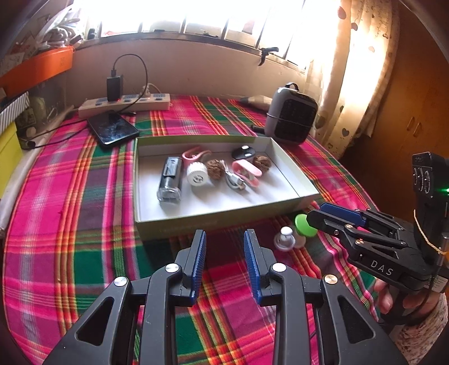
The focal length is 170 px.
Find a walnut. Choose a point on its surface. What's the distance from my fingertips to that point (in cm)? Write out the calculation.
Where the fingertips would meet: at (224, 235), depth ~ 13.1 cm
Walnut: at (215, 168), depth ~ 23.0 cm
Forward = object depth - fingertip depth = 23.0 - 13.1 = 9.9 cm
Right of the fingertips ~ -1.2 cm
Down from the fingertips ~ -6.5 cm
Distance = sqrt(forward**2 + right**2 + down**2) = sqrt(9.9**2 + (-1.2)**2 + (-6.5)**2) = 11.9 cm
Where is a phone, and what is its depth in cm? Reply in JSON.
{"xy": [114, 130], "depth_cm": 26.4}
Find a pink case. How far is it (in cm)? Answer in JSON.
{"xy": [247, 170], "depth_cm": 24.2}
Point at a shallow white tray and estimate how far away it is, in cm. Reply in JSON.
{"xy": [292, 180], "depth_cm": 27.6}
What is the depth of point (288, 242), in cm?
18.2
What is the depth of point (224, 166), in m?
0.25
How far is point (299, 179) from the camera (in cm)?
26.0
